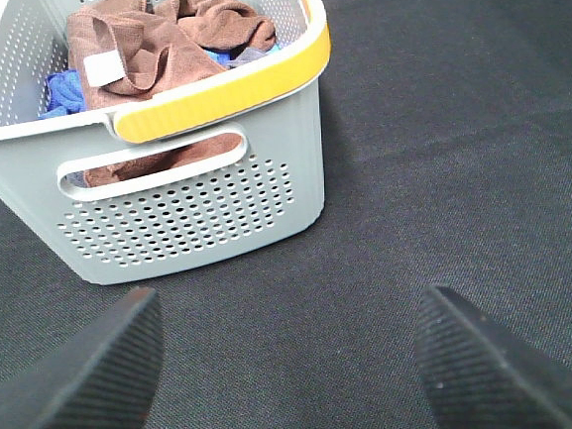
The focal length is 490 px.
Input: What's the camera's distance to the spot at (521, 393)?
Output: 7.5 centimetres
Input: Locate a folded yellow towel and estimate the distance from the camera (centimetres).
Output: no folded yellow towel in this image
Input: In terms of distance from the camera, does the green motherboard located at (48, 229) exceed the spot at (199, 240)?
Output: not in this picture
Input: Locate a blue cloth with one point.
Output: (62, 90)
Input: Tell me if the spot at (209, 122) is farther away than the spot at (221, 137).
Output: no
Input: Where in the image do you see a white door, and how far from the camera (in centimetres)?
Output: white door not visible
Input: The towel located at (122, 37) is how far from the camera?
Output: 47.8 centimetres
